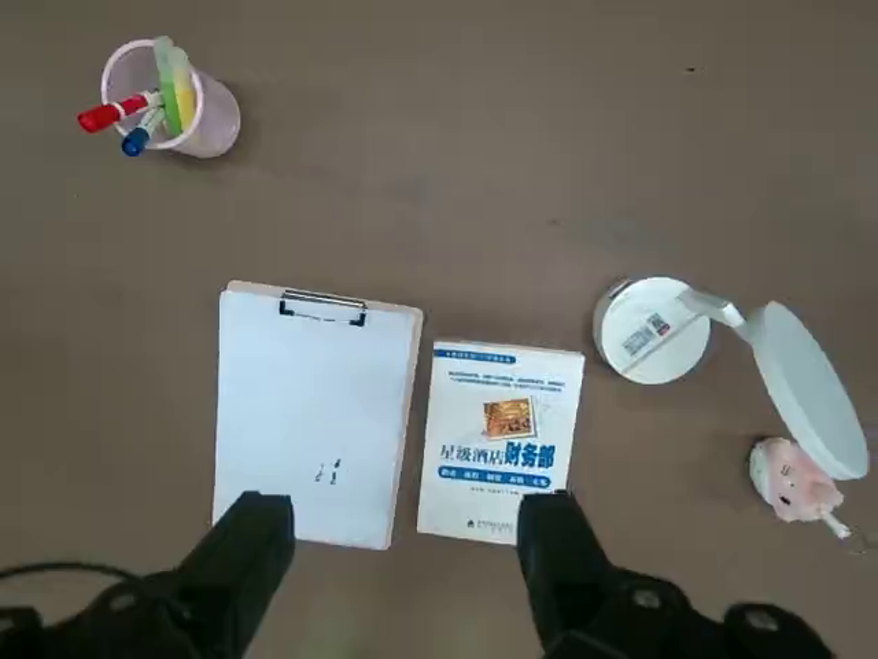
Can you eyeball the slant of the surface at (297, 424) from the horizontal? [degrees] About 2°
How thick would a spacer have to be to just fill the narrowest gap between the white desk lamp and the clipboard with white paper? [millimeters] About 190 mm
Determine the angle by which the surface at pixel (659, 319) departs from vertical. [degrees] About 88°
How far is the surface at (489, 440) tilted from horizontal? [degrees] About 2°
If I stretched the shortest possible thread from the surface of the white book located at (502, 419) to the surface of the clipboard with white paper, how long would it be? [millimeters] About 18 mm
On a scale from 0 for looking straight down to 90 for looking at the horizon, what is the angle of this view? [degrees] About 12°
